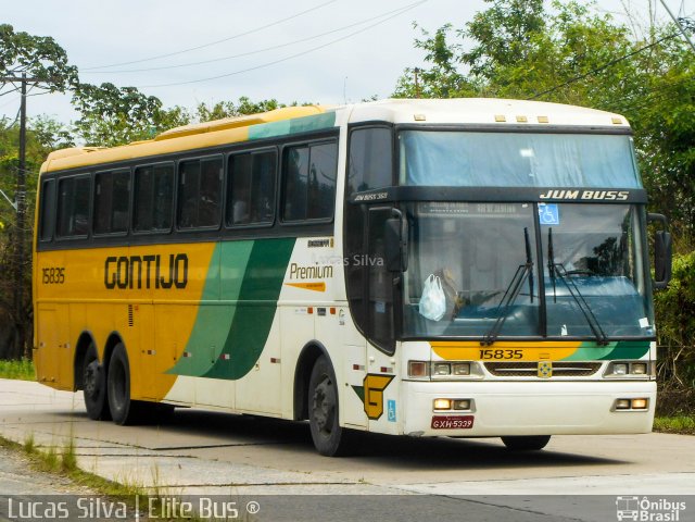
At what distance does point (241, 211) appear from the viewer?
17.8 metres

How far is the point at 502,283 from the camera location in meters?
14.4

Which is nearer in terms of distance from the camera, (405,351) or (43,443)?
(405,351)

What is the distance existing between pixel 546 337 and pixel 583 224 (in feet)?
3.97

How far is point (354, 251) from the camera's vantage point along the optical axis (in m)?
15.2

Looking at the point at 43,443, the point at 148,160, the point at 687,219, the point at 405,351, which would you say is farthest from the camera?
the point at 687,219

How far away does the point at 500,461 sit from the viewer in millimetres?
15406

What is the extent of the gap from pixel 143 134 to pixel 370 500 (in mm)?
50876

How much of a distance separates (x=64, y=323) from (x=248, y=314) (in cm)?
618

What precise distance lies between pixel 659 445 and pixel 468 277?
4.14 m

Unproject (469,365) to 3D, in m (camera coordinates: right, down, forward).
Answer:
(1.11, 0.95, 14.15)

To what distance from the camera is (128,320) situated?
20.8m

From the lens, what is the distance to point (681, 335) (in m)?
21.5

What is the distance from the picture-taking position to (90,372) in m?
22.0

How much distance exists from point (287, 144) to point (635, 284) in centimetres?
423

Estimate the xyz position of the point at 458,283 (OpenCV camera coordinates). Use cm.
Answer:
(102, 20, 1427)

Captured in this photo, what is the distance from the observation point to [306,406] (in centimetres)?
1633

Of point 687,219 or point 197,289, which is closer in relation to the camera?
point 197,289

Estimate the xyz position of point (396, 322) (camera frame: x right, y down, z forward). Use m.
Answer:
(0.45, 0.56, 14.31)

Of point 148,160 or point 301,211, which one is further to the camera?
point 148,160

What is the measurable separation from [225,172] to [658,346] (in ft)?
23.2

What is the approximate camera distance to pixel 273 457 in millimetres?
15867

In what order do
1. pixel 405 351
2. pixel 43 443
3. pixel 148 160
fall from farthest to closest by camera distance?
pixel 148 160 > pixel 43 443 > pixel 405 351
